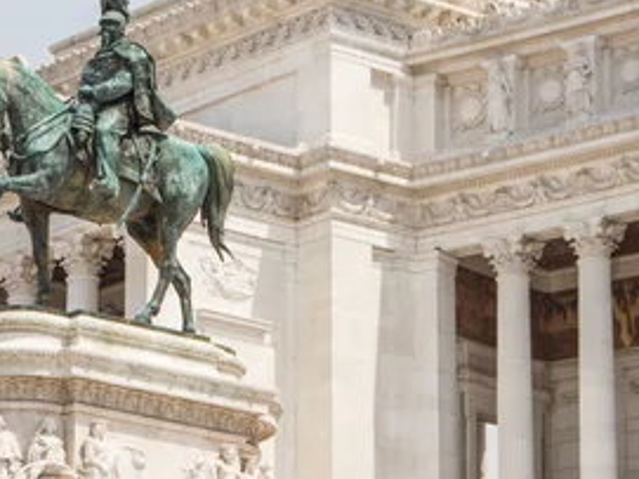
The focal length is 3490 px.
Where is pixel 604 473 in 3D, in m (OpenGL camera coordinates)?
(5.53, -4.52, -67.81)

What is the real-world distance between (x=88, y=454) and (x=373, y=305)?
96.2 feet

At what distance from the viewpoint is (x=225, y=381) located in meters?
43.0

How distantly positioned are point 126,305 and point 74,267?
186 cm

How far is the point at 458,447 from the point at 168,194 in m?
28.2

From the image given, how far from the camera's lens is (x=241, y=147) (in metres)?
69.5

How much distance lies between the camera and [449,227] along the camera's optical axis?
71426 mm

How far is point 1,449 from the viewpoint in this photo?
41.6 metres

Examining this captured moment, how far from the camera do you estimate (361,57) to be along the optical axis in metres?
72.0

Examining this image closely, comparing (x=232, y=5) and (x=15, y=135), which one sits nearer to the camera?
(x=15, y=135)

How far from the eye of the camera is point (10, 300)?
243 feet

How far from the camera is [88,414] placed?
41958 mm

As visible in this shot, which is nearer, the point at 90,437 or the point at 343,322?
the point at 90,437

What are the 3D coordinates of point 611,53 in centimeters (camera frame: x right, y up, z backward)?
(584, 372, -6980)

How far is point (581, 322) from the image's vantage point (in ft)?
227

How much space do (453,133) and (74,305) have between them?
862 cm

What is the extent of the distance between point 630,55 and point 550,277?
6.83 metres

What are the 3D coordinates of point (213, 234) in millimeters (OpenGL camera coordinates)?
(-1362, 60, -44731)

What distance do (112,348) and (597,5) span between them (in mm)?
28926

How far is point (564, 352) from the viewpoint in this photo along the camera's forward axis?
245 ft
